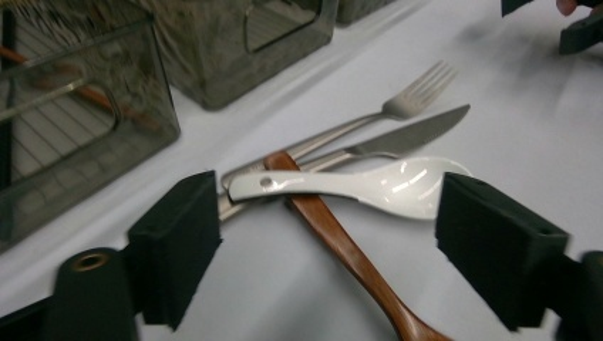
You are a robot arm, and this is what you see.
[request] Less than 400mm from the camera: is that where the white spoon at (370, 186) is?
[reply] Yes
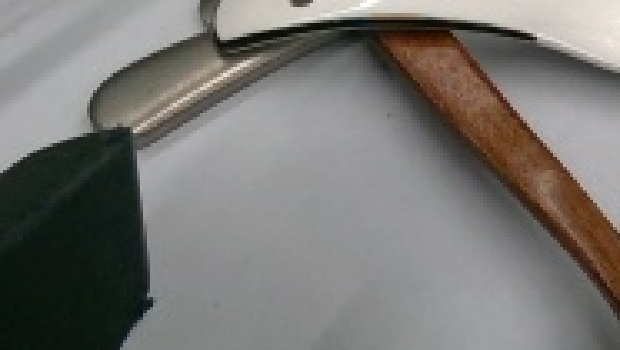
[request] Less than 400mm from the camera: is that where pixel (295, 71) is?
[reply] Yes
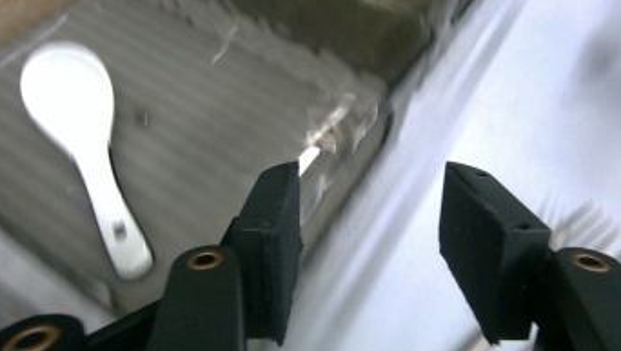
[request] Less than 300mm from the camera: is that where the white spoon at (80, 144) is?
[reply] Yes
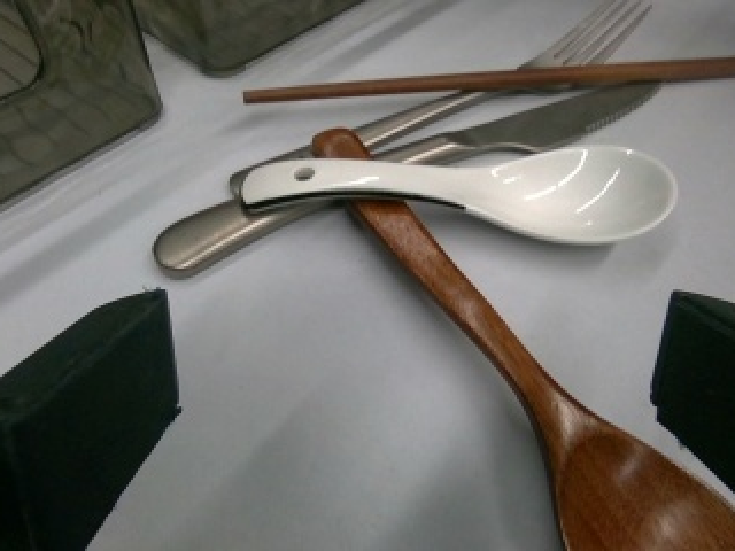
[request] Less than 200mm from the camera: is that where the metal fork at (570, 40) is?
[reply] No
